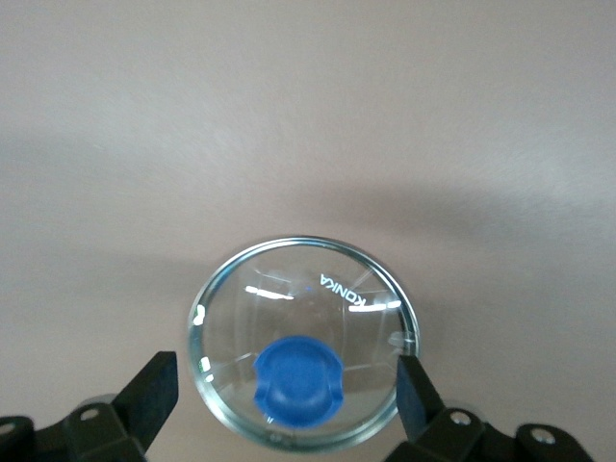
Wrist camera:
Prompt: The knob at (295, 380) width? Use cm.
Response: 5.4

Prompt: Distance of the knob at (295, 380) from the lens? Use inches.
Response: 9.0

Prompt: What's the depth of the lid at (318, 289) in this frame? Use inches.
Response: 10.8

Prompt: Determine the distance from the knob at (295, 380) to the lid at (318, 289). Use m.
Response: 0.069

